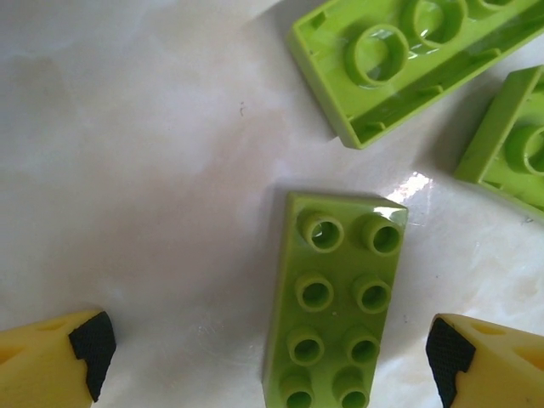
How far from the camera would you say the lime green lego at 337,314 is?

92 millimeters

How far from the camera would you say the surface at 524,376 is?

60 millimeters

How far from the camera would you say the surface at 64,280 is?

90 millimeters

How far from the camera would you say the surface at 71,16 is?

77 millimeters

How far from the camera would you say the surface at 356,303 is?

92 millimeters

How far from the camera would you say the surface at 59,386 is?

72 millimeters

